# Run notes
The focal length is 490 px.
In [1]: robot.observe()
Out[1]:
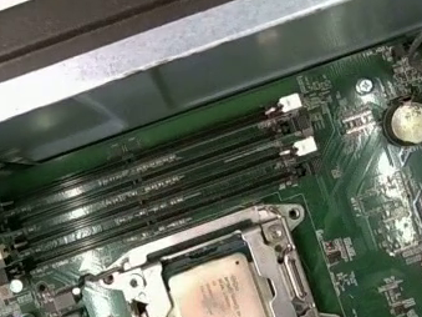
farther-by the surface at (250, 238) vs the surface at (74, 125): 3.2 centimeters.
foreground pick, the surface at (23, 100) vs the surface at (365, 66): The surface at (23, 100).
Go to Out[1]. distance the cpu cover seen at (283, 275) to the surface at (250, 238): 2.3 centimeters.
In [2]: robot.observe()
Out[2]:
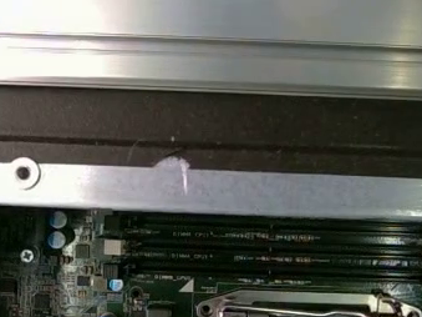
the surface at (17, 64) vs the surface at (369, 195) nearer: The surface at (369, 195).
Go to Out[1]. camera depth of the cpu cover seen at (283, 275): 22.9 centimeters.
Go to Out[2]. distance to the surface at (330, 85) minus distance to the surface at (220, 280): 3.6 centimeters.
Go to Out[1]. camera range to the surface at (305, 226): 23.7 centimeters.
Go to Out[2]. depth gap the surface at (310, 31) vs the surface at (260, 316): 4.4 centimeters.
